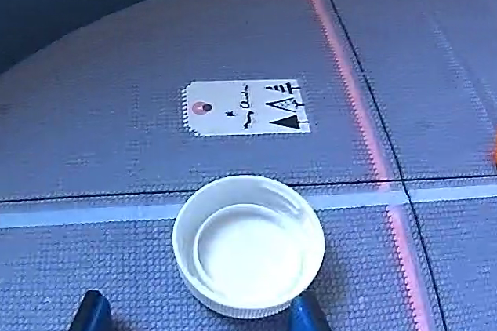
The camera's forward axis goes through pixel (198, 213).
in camera coordinates (x right, y up, z forward), what is the position of the white label? use millimeters.
(21, 33, 173)
